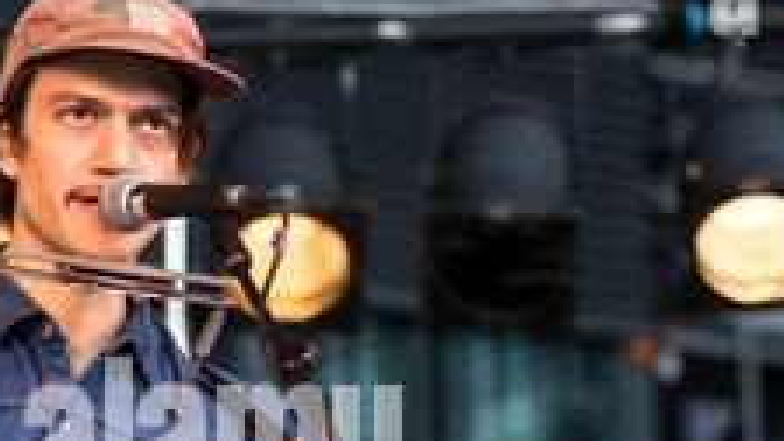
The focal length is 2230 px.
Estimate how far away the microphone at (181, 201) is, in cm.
286.0
